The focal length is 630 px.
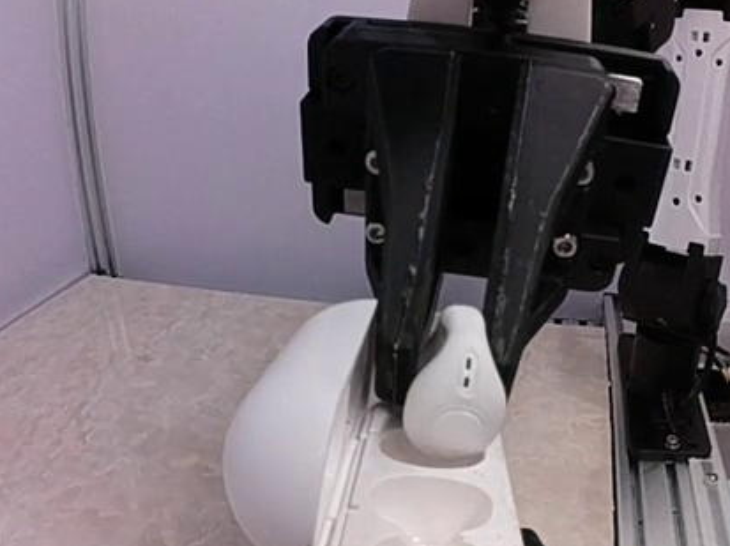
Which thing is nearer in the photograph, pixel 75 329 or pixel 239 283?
pixel 75 329

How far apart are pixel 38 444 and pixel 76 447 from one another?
0.041 metres

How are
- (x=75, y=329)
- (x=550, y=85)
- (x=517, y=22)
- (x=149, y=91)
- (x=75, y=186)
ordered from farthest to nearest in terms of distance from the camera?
(x=75, y=186) > (x=149, y=91) > (x=75, y=329) > (x=517, y=22) > (x=550, y=85)

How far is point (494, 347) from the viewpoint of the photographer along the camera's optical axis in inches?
4.03

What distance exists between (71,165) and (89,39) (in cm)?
18.6

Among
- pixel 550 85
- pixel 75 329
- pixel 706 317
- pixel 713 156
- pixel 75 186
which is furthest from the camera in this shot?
pixel 75 186

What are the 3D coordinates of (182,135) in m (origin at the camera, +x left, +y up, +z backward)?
(0.251, 0.186, -0.817)

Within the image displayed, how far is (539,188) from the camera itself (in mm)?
118

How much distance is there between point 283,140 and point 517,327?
70.5 cm

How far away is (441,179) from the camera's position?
119 mm

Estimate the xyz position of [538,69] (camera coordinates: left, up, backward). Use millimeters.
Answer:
(-40, 47, -135)

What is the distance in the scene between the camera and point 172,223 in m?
0.878

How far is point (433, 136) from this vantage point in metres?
0.125

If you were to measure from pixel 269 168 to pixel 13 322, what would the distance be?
41.2 cm

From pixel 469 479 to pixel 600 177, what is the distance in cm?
10.6

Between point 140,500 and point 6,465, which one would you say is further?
point 6,465

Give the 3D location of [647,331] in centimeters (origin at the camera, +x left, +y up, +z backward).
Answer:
(-23.8, -5.1, -48.9)

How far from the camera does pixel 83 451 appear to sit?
489 millimetres

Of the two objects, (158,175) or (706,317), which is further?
(158,175)

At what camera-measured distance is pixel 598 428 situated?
49.2 centimetres

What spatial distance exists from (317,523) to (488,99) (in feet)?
0.369

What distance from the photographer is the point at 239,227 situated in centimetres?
84.4

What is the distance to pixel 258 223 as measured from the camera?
2.731 ft
